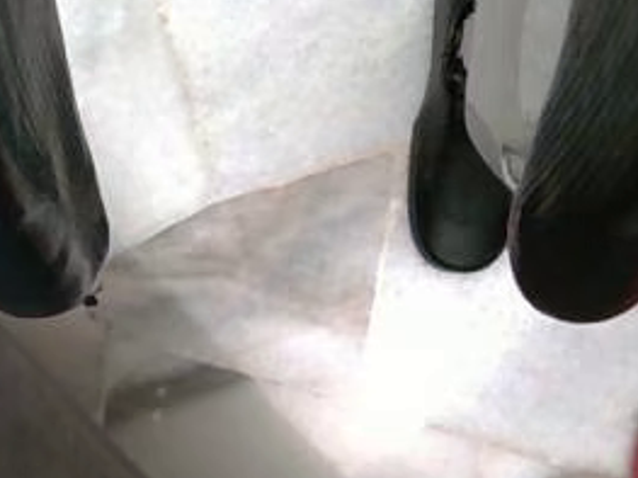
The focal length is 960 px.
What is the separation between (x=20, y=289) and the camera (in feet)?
0.278

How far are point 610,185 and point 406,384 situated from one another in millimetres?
580

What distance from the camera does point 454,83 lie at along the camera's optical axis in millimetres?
588

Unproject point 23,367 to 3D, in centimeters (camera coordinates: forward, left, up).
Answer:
(37.1, 11.6, -5.1)

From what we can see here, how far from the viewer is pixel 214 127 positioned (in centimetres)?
64.3

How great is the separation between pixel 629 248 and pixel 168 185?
0.576 meters

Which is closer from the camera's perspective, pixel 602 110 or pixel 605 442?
pixel 602 110

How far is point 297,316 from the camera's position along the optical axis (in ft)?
2.126

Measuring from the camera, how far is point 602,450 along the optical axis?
25.52 inches

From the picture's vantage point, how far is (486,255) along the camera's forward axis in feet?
2.041

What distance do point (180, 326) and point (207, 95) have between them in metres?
0.153

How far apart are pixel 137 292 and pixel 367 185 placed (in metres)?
0.170

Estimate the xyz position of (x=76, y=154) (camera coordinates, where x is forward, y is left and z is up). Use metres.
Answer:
(0.092, 0.023, 0.008)

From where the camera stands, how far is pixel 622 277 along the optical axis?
8.9 cm

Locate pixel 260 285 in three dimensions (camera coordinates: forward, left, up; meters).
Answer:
(0.647, 0.040, -0.032)

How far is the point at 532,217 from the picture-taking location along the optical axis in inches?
3.81

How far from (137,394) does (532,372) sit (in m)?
0.269

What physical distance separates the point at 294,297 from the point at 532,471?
20.2 centimetres

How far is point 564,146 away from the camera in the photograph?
0.089m

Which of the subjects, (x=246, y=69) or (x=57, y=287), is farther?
(x=246, y=69)

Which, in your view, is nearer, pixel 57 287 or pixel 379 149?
pixel 57 287
